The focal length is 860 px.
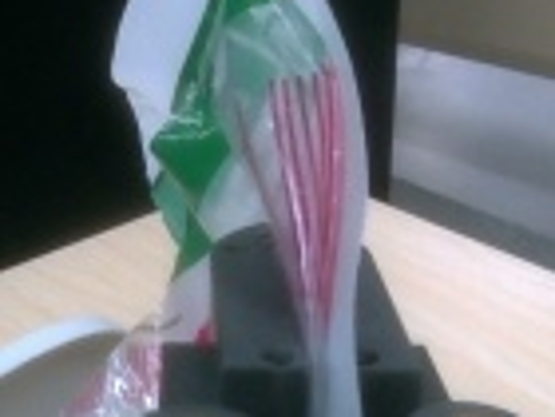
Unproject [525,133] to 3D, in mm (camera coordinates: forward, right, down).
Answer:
(2476, 681, -207)

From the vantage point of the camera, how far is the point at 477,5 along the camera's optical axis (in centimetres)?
194.6

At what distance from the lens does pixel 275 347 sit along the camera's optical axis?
84mm

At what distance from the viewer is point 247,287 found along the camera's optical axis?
0.094 meters

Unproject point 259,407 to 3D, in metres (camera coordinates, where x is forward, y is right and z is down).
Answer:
(0.080, -0.002, 0.018)

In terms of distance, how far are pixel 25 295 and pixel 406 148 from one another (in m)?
1.985

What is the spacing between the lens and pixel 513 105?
2660 millimetres

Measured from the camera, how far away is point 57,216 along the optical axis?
959 millimetres

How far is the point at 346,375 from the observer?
0.081 m

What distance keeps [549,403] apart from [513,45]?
5.126 ft

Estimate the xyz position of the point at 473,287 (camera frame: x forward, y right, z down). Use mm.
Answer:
(569, 125, 52)

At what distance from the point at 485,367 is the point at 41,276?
30.4 centimetres

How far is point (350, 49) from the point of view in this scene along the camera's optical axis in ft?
4.556

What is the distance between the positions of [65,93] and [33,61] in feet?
0.172

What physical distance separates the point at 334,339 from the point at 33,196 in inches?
35.08

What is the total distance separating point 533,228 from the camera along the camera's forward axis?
2027 mm

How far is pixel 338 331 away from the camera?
3.34 inches
